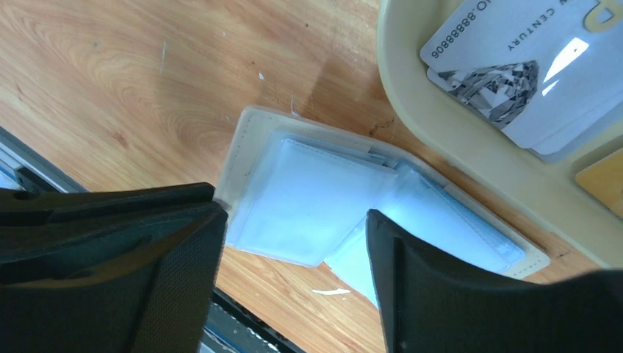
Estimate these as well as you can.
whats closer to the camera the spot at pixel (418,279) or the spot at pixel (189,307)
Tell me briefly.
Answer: Going with the spot at pixel (418,279).
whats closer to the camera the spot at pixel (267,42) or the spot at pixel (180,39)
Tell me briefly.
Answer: Going with the spot at pixel (267,42).
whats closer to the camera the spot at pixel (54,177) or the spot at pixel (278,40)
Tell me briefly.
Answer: Going with the spot at pixel (278,40).
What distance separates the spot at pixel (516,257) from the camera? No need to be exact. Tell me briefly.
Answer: Roughly 15 centimeters from the viewpoint.
